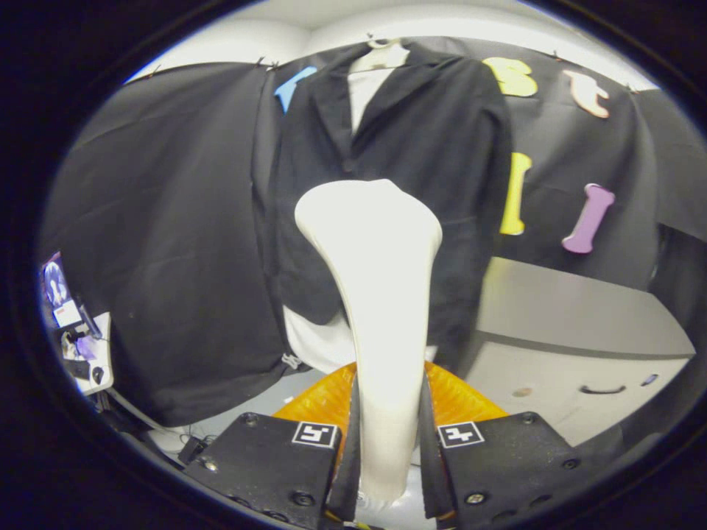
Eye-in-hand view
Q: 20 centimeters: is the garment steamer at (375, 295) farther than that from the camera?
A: no
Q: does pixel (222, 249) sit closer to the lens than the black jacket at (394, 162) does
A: no
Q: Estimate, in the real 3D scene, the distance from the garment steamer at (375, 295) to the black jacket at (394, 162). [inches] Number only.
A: 10
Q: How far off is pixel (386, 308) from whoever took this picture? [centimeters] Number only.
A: 12
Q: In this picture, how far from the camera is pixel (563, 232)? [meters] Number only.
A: 0.57
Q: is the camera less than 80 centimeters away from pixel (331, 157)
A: yes
